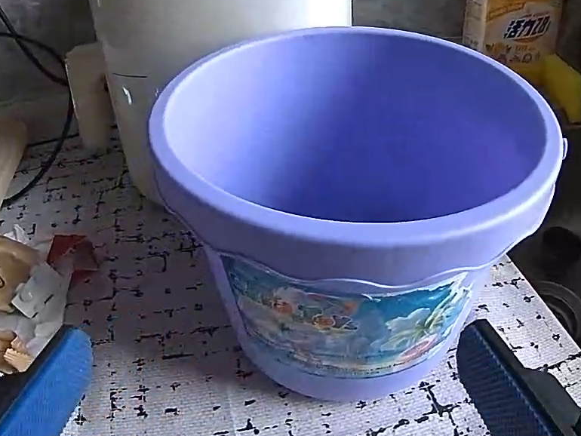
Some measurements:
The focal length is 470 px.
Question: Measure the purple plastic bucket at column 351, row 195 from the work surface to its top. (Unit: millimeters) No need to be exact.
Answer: It's 165 mm tall.

